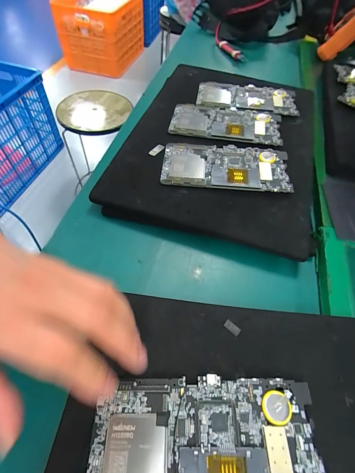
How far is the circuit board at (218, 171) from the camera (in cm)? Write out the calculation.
Edges: (162, 166), (288, 174)
Real span ≈ 15.9 cm
Apparent span = sqrt((288 - 162)^2 + (174 - 166)^2) = 126 px
Focal length ≈ 250 px
Depth = focal length * real span / apparent span = 250 * 15.9 / 126 = 31.5 cm
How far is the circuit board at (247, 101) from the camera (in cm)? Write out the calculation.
Edges: (197, 92), (296, 104)
Real span ≈ 15.9 cm
Apparent span = sqrt((296 - 197)^2 + (104 - 92)^2) = 100 px
Depth = focal length * real span / apparent span = 250 * 15.9 / 100 = 39.8 cm
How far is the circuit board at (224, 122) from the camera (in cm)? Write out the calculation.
Edges: (171, 118), (280, 132)
Real span ≈ 15.6 cm
Apparent span = sqrt((280 - 171)^2 + (132 - 118)^2) = 110 px
Depth = focal length * real span / apparent span = 250 * 15.6 / 110 = 35.5 cm
